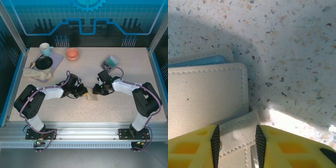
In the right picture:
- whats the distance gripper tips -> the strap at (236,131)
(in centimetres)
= 0.4
